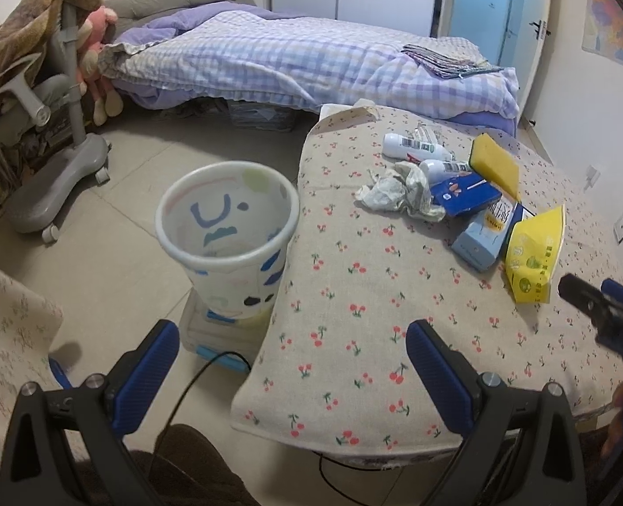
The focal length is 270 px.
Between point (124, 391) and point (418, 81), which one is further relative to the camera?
point (418, 81)

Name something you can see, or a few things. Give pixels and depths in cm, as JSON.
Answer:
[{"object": "yellow sponge", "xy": [495, 170], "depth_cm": 29.4}, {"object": "white trash bin", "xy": [228, 234], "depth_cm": 47.6}, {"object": "dark blue box", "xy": [464, 192], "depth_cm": 28.1}, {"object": "crumpled paper", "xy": [400, 187], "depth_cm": 30.6}, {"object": "cloth-covered table", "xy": [347, 278], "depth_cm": 25.9}, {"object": "light blue carton", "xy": [484, 234], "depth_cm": 25.4}]

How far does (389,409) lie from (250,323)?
29.1 cm

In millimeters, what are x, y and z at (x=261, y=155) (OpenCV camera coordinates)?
(-179, -353, 926)

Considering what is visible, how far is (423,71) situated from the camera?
0.485 m

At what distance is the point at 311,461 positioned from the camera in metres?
0.391

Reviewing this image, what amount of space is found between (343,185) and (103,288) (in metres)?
0.643

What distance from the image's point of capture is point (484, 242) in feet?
0.812

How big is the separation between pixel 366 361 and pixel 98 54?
1.589 metres

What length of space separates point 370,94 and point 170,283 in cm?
65.5

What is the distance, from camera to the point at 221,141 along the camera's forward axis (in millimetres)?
982

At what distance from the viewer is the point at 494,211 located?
272mm

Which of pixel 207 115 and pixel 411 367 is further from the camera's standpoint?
pixel 207 115

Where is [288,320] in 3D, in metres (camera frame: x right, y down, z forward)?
(-0.020, 0.059, 0.235)

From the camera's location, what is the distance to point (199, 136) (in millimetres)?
1007

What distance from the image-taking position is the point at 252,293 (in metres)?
0.364

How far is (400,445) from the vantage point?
0.164 m
